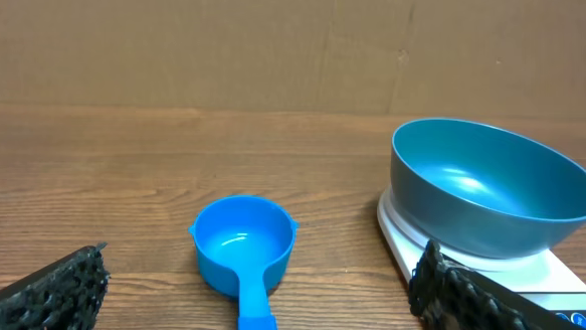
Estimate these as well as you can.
After mirroring the image left-to-right, is the white scale seen at [536, 276] on the left or right side? left
To shove the white scale seen at [536, 276] toward the middle of the image, which side of it do you press on, left or right? right
